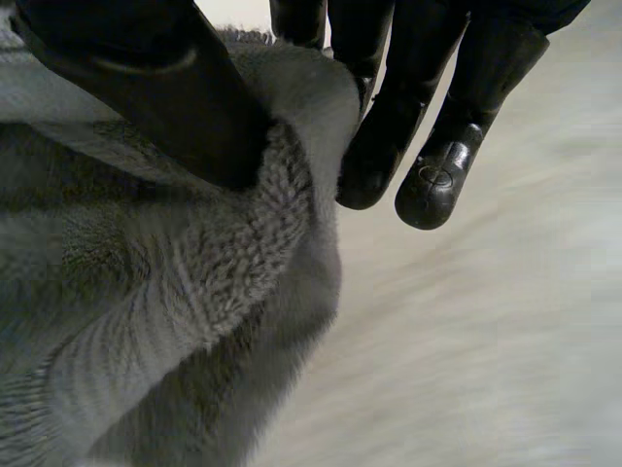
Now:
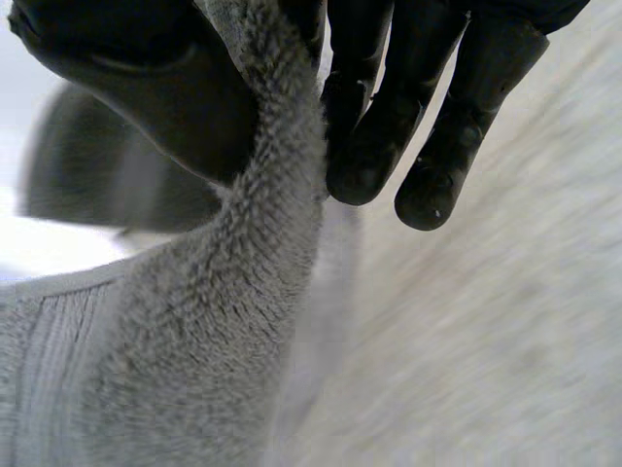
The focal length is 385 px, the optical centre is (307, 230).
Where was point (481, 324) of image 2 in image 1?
[316, 444]
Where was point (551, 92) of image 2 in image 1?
[437, 239]
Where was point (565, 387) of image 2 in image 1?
out of view
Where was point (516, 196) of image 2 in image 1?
[383, 324]
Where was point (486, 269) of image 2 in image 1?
[337, 389]
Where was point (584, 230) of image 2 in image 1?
[427, 376]
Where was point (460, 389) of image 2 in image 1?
out of view
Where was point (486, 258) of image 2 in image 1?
[340, 377]
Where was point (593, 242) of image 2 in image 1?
[431, 390]
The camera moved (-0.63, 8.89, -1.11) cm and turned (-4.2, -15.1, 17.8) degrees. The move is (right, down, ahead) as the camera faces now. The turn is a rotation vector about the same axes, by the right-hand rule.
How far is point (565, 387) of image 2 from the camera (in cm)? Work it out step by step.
Same point in image 1: out of view, so can't triangulate
Depth ≈ 45.3 cm
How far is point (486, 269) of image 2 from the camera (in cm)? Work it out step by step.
Same point in image 1: (337, 389)
Lens distortion: small
Corrected for the turn = (337, 389) rotated by (4.2, 15.1, -17.8) degrees = (486, 334)
Disparity in y = 334 - 269 = 65 px
Pixels from centre = 334 - 230 = 104 px
Depth = (focal length × move down - pixels from centre × move ahead) / disparity = (385 × 8.89 - 104 × (-1.11)) / 65 = (3422.65 - (-115.44)) / 65 = 3538.09 / 65 = 54.4 cm
